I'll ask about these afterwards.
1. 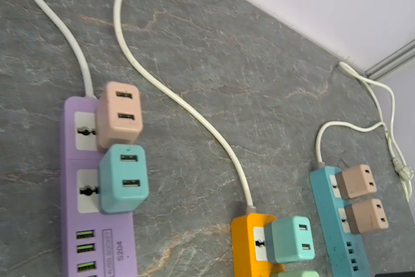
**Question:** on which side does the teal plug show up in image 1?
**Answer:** Right.

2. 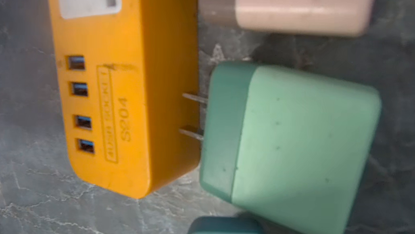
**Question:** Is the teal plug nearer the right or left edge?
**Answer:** Right.

